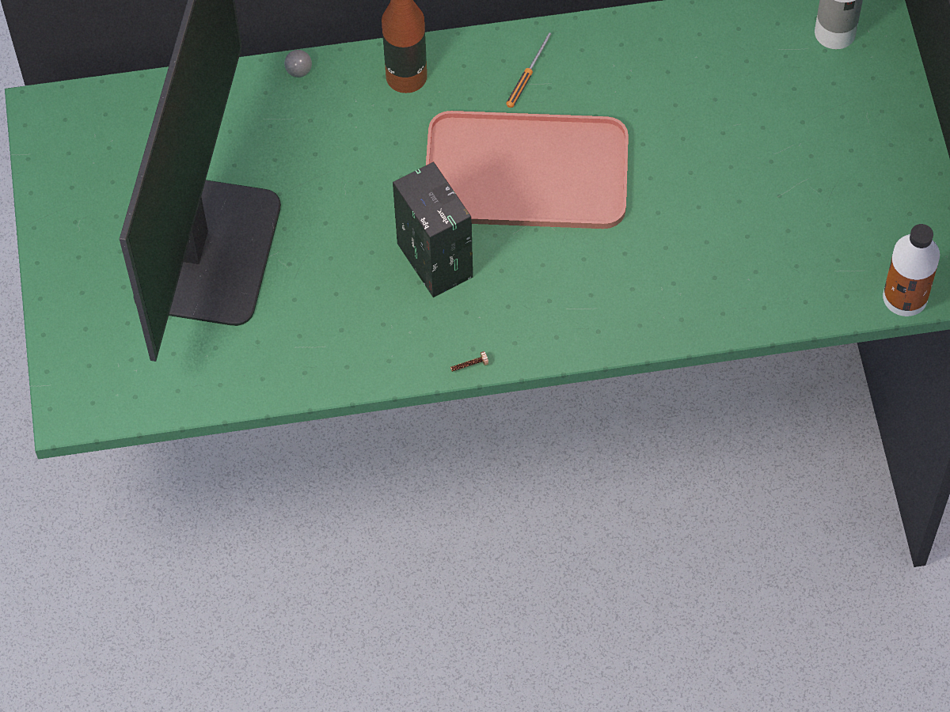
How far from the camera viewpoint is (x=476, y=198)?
3.75m

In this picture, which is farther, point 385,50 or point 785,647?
point 785,647

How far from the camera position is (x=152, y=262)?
3.36 metres

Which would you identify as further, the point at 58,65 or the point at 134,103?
the point at 58,65

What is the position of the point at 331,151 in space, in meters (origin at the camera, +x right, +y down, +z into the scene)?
(-0.204, -0.291, 3.789)

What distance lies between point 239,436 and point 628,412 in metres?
0.66

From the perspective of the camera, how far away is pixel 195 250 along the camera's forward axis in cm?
365.8

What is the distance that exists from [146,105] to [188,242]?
0.949ft

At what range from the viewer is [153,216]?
10.911 feet

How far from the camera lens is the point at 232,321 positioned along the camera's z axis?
143.64 inches

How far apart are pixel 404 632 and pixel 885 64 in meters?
1.23

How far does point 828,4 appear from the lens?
12.396 ft

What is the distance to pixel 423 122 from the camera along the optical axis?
150.01 inches

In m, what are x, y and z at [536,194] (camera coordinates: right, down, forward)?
(0.086, -0.228, 3.747)

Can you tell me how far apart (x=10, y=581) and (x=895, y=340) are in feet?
4.93

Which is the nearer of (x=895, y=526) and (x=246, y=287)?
(x=246, y=287)

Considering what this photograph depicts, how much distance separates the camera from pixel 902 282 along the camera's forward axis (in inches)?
140.86
